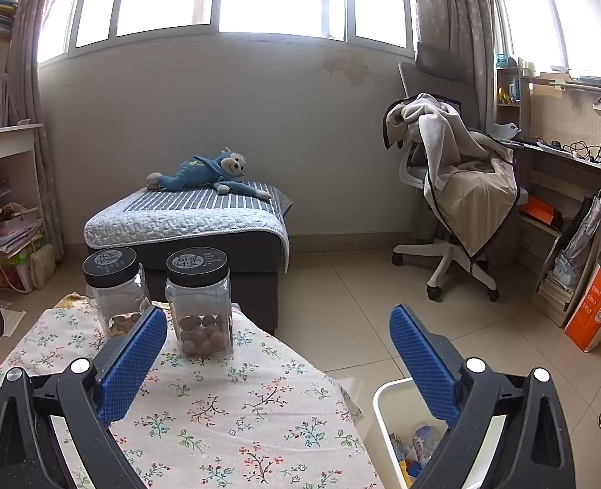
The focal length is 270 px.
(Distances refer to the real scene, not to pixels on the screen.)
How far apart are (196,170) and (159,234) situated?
1.175 feet

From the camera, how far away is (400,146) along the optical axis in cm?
113.9

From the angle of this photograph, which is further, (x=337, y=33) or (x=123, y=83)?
(x=337, y=33)

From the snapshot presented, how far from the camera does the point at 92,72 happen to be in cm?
79.9

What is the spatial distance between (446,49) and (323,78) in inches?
29.75

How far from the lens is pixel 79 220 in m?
1.05

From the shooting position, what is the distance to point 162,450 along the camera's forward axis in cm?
23.4

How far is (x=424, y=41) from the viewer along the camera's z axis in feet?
3.39

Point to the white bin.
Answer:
(387, 404)

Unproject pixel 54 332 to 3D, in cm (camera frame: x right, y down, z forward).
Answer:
(-47.6, 18.2, 35.5)

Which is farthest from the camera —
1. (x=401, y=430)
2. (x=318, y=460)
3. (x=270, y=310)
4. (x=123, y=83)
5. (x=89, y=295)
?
(x=123, y=83)

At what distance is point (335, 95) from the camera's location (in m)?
1.13

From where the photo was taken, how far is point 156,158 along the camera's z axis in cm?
105.6

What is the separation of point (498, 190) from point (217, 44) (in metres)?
1.26

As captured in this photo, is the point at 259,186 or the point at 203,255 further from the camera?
the point at 259,186

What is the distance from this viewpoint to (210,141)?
42.86 inches

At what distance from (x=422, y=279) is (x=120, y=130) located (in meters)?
1.53

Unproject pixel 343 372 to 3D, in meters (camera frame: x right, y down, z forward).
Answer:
(0.123, 0.356, 0.704)
